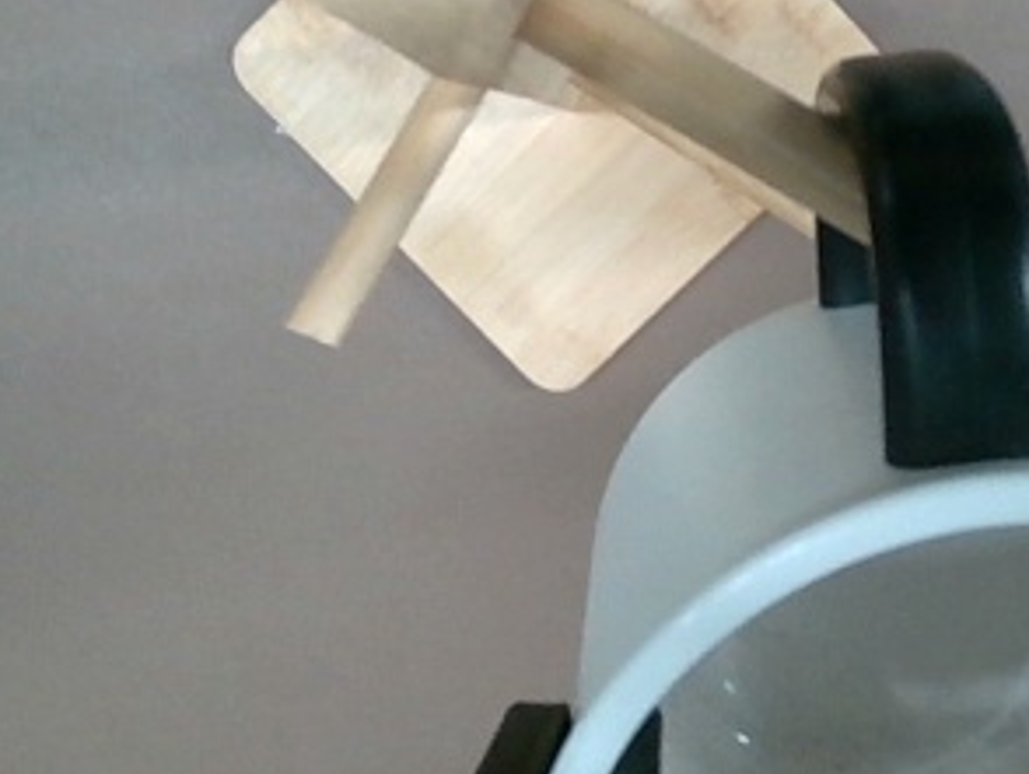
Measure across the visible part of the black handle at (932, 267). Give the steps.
Actual size ≈ 4.1 cm
Edges: (913, 56), (951, 463)
Apparent size = √((951 - 913)² + (463 - 56)²) = 409 px
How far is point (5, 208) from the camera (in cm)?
46.3
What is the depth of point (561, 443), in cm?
47.8
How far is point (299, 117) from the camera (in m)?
0.455
